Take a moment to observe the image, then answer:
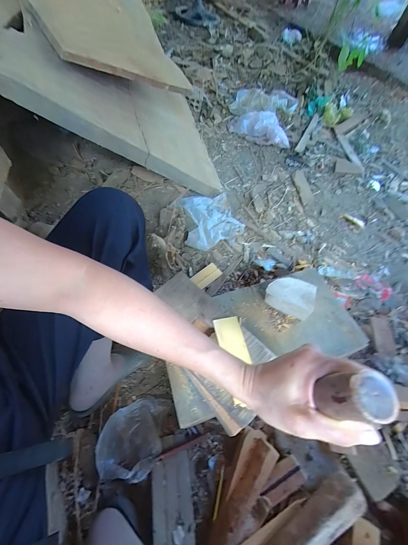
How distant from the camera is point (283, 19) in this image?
69.64 inches

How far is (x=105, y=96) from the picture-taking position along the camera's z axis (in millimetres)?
673

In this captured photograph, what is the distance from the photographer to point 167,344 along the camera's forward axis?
242 millimetres

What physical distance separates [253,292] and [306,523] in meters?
0.44

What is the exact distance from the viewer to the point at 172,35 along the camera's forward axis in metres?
1.56

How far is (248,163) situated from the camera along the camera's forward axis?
1.03 m

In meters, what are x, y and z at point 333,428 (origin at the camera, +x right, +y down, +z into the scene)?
(0.101, 0.122, 0.179)

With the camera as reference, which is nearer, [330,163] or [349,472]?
[349,472]

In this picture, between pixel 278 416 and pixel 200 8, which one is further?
pixel 200 8

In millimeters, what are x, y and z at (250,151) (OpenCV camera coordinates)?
(217, -570, 1075)

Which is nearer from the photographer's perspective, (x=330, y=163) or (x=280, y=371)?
(x=280, y=371)

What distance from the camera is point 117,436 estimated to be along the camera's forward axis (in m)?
0.50

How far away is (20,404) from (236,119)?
1.34 metres

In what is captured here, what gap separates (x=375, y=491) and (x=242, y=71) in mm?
1995

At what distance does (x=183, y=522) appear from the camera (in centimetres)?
42.7

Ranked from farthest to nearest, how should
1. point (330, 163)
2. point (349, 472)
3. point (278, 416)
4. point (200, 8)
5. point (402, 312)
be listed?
1. point (200, 8)
2. point (330, 163)
3. point (402, 312)
4. point (349, 472)
5. point (278, 416)

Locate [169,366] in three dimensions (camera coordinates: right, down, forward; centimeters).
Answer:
(-7.3, 19.9, 48.5)

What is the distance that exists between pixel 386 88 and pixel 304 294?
159.7cm

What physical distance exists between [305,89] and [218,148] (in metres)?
0.68

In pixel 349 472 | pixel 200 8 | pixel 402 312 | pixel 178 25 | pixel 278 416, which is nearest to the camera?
pixel 278 416

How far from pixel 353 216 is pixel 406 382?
0.62m

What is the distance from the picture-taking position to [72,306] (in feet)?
0.74

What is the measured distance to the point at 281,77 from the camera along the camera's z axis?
1414 mm
